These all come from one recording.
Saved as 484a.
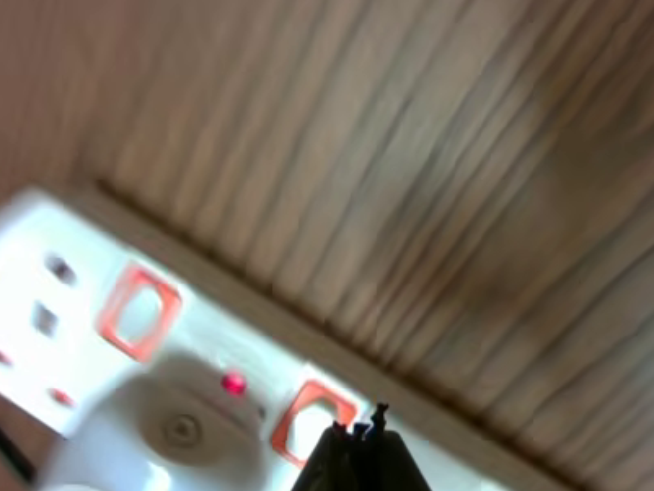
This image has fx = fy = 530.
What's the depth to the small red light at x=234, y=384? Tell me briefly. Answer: Approximately 5.4 inches.
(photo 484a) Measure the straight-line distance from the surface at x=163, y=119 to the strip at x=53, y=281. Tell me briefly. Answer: approx 2.0 inches
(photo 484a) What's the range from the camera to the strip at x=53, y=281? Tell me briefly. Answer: I'd estimate 5.6 inches.
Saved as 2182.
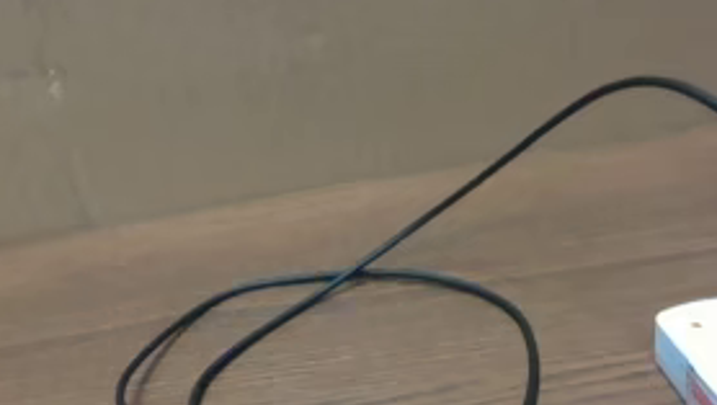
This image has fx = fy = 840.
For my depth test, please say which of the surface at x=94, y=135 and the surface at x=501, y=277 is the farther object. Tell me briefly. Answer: The surface at x=94, y=135, I'd say.
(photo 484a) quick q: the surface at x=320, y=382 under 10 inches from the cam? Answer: yes
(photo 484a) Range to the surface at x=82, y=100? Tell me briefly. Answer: I'd say 6.2 inches.
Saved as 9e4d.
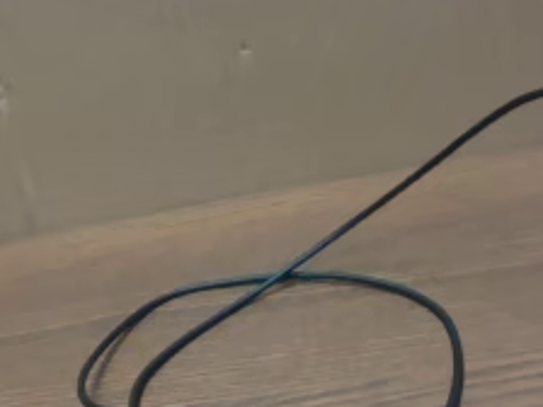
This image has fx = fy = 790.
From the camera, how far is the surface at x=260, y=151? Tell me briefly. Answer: It's 24.7 inches away.
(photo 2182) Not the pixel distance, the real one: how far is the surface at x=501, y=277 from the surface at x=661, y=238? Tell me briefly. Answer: 3.7 inches or so.
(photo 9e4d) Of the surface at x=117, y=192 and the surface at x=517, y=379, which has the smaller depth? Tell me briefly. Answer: Going with the surface at x=517, y=379.
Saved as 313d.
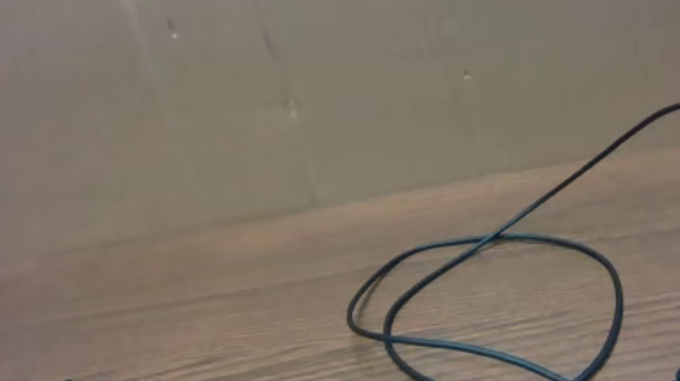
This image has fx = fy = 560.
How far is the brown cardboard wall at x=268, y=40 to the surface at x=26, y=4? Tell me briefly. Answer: It's about 10.4 inches.
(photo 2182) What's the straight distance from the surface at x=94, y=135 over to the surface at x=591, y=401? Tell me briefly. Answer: Around 15.7 inches, point to point.
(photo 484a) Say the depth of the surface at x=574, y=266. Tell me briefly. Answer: 4.9 inches from the camera.
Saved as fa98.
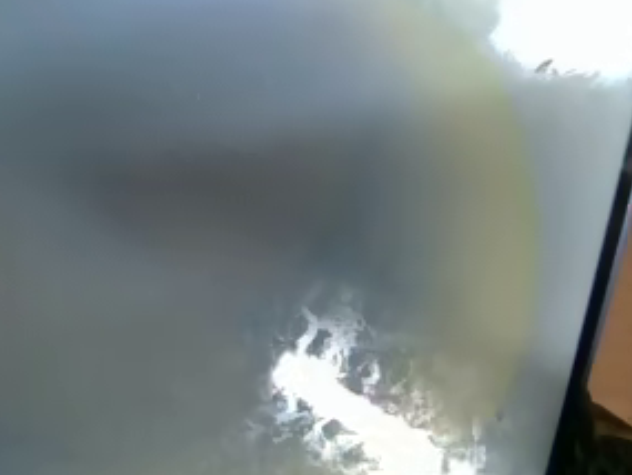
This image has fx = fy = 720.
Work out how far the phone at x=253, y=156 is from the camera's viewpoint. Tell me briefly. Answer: Around 2.8 inches.
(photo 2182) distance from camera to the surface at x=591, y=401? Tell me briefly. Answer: Depth: 15.2 inches.
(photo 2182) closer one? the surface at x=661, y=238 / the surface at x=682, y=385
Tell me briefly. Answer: The surface at x=682, y=385 is closer to the camera.
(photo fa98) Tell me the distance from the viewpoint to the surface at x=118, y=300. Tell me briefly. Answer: Its depth is about 3.1 inches.
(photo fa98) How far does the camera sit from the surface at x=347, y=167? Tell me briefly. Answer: Maybe 2.9 inches.
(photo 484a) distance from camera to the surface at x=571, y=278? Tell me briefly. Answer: 5.0 inches.
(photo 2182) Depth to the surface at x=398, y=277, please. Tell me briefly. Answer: The camera is 19.8 inches from the surface at x=398, y=277.
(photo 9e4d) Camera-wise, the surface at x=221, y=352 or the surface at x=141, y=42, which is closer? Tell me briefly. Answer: the surface at x=221, y=352
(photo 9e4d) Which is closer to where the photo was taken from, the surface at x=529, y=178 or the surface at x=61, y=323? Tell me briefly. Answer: the surface at x=61, y=323
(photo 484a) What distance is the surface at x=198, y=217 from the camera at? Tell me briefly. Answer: Estimated at 6.1 inches.
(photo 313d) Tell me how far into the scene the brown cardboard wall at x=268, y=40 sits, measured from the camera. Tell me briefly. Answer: Depth: 23.8 inches.
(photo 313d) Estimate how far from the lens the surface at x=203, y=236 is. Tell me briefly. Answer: 26.7 inches or so.
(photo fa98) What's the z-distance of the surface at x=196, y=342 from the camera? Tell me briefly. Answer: 3.2 inches from the camera.
